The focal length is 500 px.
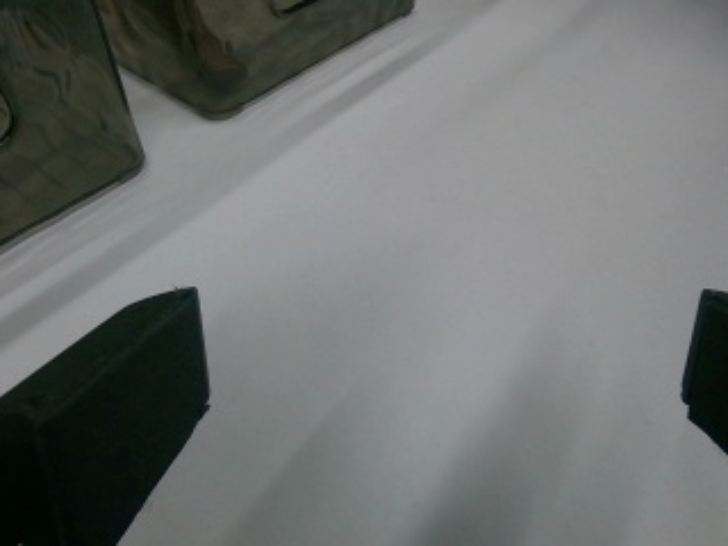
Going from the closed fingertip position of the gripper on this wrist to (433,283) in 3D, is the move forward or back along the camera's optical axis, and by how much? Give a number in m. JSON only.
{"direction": "forward", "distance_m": 0.054}

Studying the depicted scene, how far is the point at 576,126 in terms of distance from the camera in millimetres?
229

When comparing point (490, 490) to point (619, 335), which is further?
point (619, 335)

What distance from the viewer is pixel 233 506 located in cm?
12.2

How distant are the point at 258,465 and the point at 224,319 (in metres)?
0.046

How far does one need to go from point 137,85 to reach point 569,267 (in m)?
0.194

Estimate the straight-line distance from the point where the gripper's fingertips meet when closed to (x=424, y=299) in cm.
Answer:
5.0

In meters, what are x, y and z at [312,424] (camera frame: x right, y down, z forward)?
(-0.014, 0.041, 0.135)

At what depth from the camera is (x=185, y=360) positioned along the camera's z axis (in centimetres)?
8.2

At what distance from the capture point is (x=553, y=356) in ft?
0.497

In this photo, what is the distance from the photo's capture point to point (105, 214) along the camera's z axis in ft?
0.574

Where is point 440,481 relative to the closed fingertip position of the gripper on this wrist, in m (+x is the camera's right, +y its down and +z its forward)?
(0.002, 0.047, 0.015)

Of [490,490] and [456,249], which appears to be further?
[456,249]

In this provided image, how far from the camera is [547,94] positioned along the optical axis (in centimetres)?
24.4

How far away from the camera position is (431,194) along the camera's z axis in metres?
0.193

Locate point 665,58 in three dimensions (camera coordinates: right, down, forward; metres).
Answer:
(0.179, -0.128, 0.279)

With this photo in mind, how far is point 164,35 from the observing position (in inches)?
7.33

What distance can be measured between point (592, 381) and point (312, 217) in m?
0.109

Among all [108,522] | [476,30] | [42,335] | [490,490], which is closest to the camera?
[108,522]

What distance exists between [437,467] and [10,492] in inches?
3.81

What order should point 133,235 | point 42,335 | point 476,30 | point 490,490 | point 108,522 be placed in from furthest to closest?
point 476,30 → point 133,235 → point 42,335 → point 490,490 → point 108,522

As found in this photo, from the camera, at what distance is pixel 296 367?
0.145 metres

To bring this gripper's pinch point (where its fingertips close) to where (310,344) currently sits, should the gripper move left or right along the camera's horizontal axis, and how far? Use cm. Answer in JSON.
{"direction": "left", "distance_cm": 3.4}

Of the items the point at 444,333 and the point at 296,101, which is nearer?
the point at 444,333

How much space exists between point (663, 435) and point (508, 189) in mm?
106

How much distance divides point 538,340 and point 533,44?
20.2 centimetres

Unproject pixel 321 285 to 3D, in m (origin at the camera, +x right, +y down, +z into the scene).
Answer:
(-0.013, 0.004, 0.163)
